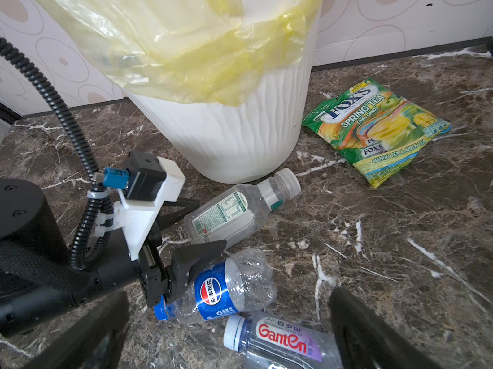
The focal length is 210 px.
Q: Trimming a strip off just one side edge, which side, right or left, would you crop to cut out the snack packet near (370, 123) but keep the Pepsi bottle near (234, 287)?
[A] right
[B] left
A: A
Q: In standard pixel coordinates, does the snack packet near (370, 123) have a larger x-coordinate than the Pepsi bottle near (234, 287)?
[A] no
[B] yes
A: B
